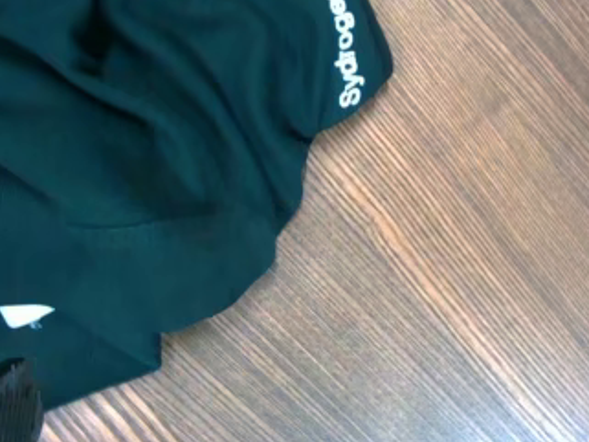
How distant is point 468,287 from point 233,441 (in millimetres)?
130

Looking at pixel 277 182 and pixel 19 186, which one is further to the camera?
pixel 277 182

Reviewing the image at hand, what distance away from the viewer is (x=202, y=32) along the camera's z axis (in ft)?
0.750

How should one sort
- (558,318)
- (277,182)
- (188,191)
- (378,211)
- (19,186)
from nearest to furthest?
(19,186) < (188,191) < (277,182) < (378,211) < (558,318)

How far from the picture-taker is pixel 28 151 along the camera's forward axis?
194mm

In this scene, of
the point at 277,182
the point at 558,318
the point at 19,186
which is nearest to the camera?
the point at 19,186

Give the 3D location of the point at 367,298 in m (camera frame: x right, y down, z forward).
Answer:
(0.034, 0.035, 0.279)

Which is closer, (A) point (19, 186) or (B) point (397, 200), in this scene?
(A) point (19, 186)

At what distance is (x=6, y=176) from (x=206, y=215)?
0.220ft

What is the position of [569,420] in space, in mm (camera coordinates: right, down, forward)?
(141, 102, 303)

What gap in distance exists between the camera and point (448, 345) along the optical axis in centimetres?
28.8

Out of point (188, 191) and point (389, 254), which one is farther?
point (389, 254)

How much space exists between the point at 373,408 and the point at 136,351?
0.115 meters

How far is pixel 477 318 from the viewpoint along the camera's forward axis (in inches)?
11.42

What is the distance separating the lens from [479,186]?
28.8cm

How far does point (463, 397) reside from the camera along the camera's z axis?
0.953 feet

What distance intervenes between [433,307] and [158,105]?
6.23 inches

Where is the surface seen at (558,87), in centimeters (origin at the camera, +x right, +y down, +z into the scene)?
(13.6, -6.9, 29.5)

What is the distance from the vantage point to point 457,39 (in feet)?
0.928

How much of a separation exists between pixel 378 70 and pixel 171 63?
85 millimetres

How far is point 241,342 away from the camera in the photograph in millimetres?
268

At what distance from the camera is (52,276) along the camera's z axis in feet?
0.710

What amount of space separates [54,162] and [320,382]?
0.151m
